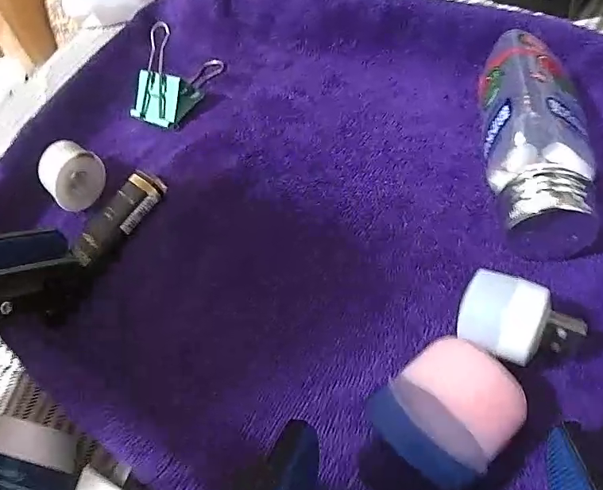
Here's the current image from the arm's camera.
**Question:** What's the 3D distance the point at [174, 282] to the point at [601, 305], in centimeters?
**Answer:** About 15.4 centimeters.

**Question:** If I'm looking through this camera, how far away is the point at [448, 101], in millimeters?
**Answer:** About 194 millimeters.

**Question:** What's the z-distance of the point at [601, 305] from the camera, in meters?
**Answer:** About 0.128 meters.

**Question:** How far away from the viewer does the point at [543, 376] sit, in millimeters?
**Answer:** About 123 millimeters.

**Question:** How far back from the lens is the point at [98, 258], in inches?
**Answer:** About 7.9 inches.

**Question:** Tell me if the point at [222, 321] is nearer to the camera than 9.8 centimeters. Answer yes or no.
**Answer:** No.

